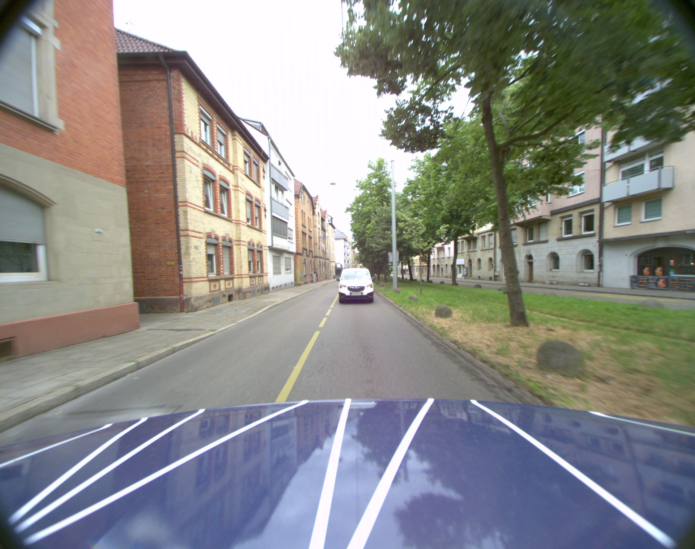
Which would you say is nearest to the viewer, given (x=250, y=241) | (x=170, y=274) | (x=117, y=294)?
(x=117, y=294)

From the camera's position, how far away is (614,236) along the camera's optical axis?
17.2 meters

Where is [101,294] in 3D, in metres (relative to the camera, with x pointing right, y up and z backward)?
(-6.33, -0.44, -6.24)

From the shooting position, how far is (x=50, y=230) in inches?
206

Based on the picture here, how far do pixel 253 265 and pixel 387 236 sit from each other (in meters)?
9.60

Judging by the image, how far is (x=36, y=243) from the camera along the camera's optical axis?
202 inches

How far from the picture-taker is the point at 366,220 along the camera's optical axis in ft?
84.8

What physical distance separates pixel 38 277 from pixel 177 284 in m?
4.85

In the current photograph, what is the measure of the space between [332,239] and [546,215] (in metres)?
47.1

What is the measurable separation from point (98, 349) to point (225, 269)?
7971mm

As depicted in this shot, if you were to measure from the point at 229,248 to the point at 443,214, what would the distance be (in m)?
14.4

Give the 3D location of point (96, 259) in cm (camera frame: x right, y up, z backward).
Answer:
(-634, 45, -613)

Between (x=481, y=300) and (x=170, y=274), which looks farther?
(x=481, y=300)

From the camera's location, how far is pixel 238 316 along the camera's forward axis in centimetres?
999

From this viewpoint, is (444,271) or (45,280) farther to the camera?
(444,271)

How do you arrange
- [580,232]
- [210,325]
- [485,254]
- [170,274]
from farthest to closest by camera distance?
[485,254] → [580,232] → [170,274] → [210,325]

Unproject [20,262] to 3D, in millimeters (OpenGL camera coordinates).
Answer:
(-6681, 290, -4965)

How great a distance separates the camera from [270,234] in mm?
18627

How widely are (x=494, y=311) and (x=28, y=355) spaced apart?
37.6 ft

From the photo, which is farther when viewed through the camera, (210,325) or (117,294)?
(210,325)

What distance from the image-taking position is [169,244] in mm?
9972

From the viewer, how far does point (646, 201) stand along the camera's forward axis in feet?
50.7

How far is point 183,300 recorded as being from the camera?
10.0 metres
